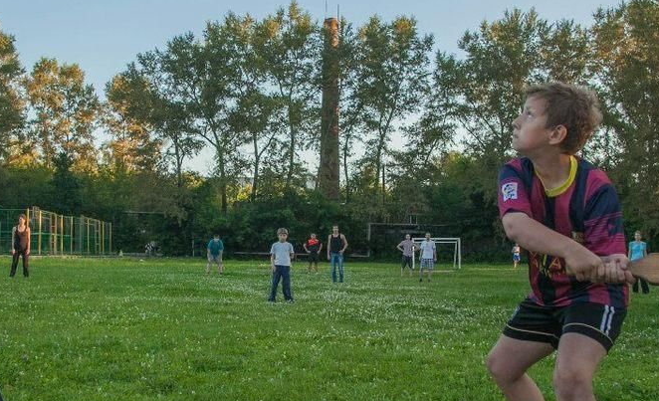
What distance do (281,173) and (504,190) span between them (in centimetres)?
6035

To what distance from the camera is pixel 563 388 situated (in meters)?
3.70

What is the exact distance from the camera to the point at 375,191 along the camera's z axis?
64.4 m

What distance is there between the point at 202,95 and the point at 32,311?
52.9m

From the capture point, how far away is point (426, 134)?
213 feet

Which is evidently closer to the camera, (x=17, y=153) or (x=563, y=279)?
(x=563, y=279)

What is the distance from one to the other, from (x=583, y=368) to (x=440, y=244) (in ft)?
193

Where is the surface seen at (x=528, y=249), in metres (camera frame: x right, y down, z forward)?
(1.00, 0.25, 3.85)

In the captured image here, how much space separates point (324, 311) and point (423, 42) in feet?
179

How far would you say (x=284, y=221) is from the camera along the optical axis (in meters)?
59.9

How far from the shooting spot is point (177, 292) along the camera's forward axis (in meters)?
18.5

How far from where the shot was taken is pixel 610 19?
59064mm

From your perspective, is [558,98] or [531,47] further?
[531,47]

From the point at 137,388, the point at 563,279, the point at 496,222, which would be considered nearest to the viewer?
the point at 563,279

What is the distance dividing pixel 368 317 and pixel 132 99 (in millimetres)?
54533

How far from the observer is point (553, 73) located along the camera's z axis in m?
61.2

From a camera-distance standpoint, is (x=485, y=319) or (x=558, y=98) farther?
(x=485, y=319)

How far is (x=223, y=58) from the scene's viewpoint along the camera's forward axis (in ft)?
211

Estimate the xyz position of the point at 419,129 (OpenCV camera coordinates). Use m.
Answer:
(7.63, -5.97, 65.17)

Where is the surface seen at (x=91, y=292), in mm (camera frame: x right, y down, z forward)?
(-5515, 2120, 17439)

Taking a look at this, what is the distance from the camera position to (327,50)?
65.2 m

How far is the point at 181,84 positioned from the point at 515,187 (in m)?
63.1

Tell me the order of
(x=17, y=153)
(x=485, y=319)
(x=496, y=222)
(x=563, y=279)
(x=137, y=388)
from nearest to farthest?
1. (x=563, y=279)
2. (x=137, y=388)
3. (x=485, y=319)
4. (x=496, y=222)
5. (x=17, y=153)
